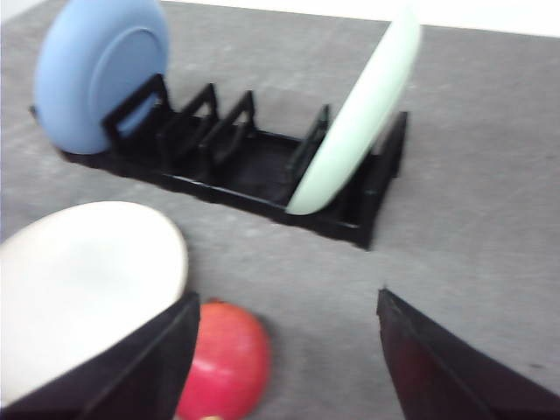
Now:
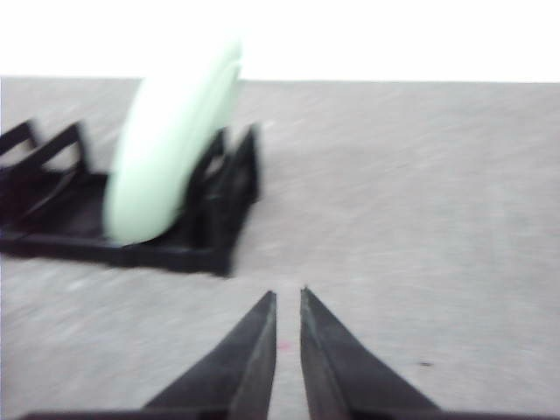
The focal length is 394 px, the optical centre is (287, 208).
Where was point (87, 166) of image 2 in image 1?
[255, 125]
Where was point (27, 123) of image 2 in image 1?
[212, 85]
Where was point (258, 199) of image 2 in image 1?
[398, 176]
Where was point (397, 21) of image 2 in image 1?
out of view
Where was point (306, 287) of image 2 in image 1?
[437, 272]
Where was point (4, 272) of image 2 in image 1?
[197, 211]
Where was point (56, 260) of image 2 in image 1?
[234, 207]
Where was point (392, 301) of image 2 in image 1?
[514, 302]
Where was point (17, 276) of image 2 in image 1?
[208, 217]
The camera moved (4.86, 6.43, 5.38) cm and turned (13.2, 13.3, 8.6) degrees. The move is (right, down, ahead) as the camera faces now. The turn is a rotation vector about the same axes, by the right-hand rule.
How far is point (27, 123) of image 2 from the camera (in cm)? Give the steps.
Match in image 1: (212, 85)
Lens distortion: small
Corrected for the turn = (212, 85) rotated by (-13.2, -13.3, -8.6) degrees = (104, 194)
Disparity in x = 104 - 27 = 77 px
Pixels from centre = 104 - 287 = -183 px
Depth = (focal length × move right - pixels from centre × move ahead) / disparity = (394 × 4.86 - (-183) × 5.38) / 77 = (1914.84 - (-984.54)) / 77 = 2899.38 / 77 = 37.7 cm
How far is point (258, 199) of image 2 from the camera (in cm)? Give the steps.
Match in image 1: (398, 176)
Lens distortion: small
Corrected for the turn = (398, 176) rotated by (-13.2, -13.3, -8.6) degrees = (305, 258)
Disparity in y = 258 - 199 = 59 px
Pixels from centre = 258 - 208 = 50 px
Depth = (focal length × move down - pixels from centre × move ahead) / disparity = (394 × 6.43 - 50 × 5.38) / 59 = (2533.42 - 269) / 59 = 2264.42 / 59 = 38.4 cm
